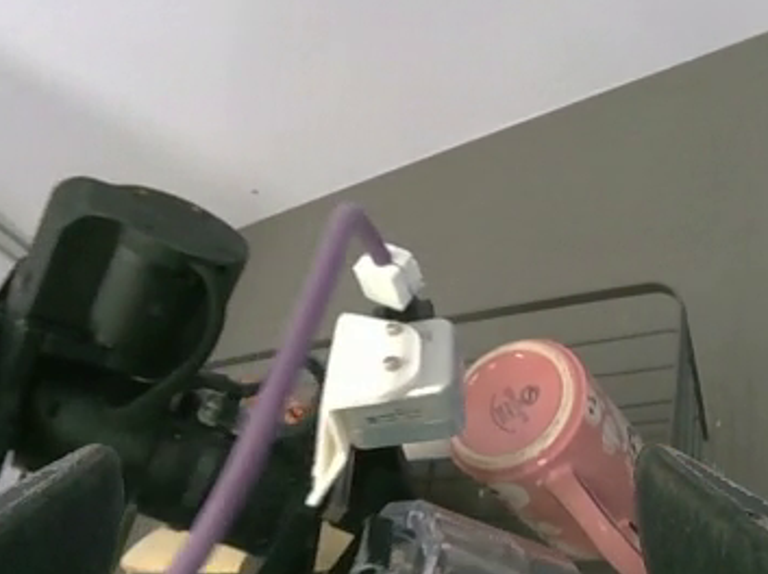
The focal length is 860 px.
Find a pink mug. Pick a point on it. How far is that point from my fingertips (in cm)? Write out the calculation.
Where the fingertips would meet: at (376, 462), depth ≈ 14.9 cm
Pink mug: at (551, 438), depth ≈ 42.8 cm
Ahead = object depth − fingertip depth = 42.8 − 14.9 = 27.9 cm
Right of the fingertips ≈ 8.1 cm
Down from the fingertips ≈ 2.6 cm
Total distance = √(ahead² + right² + down²) = √(27.9² + 8.1² + 2.6²) = 29.2 cm
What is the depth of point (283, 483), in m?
0.333
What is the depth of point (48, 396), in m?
0.313
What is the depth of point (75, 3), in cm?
79.6
